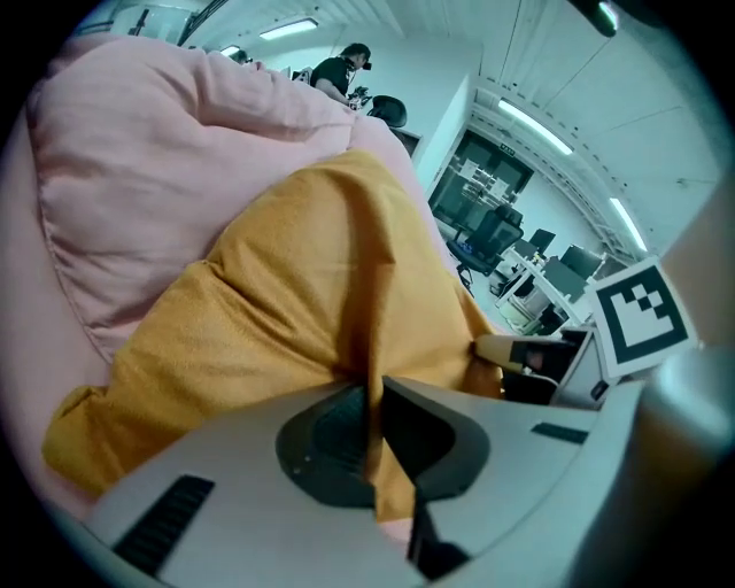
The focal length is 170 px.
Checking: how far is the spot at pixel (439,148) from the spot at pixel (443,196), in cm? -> 198.4cm
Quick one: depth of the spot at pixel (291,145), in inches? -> 5.0in
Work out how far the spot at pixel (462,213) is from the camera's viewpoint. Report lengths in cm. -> 365.0cm
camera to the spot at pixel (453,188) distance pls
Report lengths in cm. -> 350.2cm
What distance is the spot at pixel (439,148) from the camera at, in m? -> 1.883m
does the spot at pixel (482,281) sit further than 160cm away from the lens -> yes
